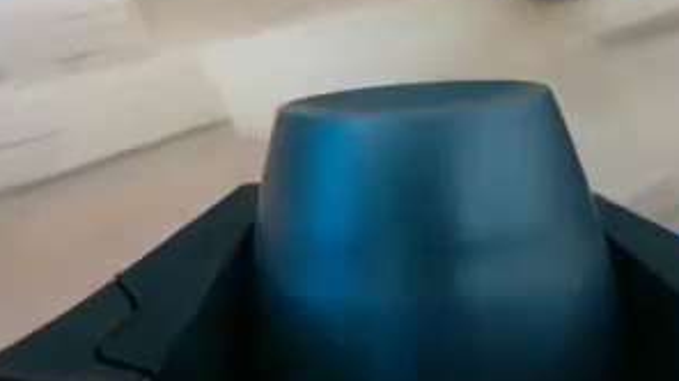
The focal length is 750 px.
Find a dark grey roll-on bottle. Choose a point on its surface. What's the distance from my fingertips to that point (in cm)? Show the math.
Where the fingertips would meet: at (418, 221), depth ≈ 11.0 cm
Dark grey roll-on bottle: at (432, 288), depth ≈ 7.2 cm
Forward = object depth - fingertip depth = 7.2 - 11.0 = -3.8 cm
Right of the fingertips ≈ -0.2 cm
Down from the fingertips ≈ 0.0 cm
Distance = √(forward² + right² + down²) = √((-3.8)² + (-0.2)² + 0.0²) = 3.8 cm
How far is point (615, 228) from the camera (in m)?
0.091
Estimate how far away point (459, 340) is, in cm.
7.1
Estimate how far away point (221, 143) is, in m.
0.292
